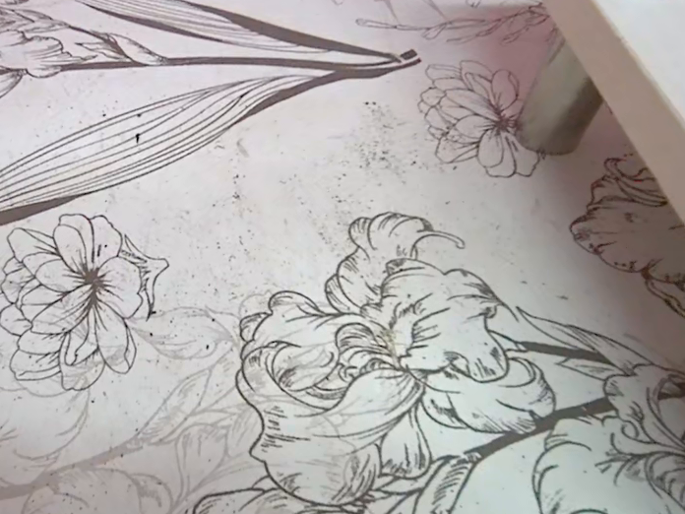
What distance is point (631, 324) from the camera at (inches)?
Maybe 9.3 in.
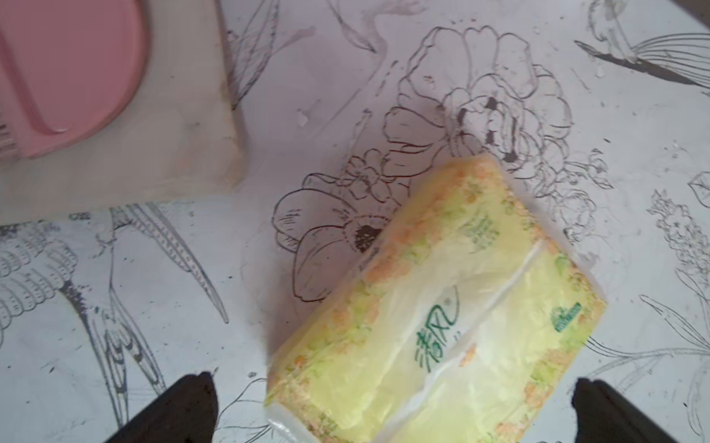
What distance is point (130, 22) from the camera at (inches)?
Maybe 5.9 in.
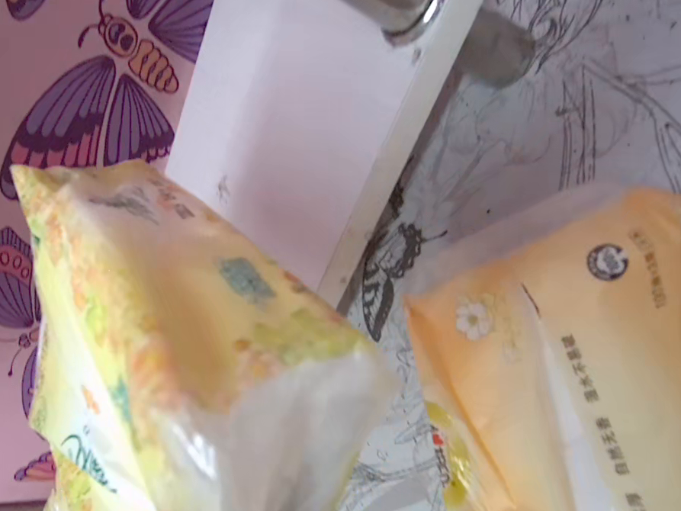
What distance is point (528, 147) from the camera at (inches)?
Maybe 9.6 in.
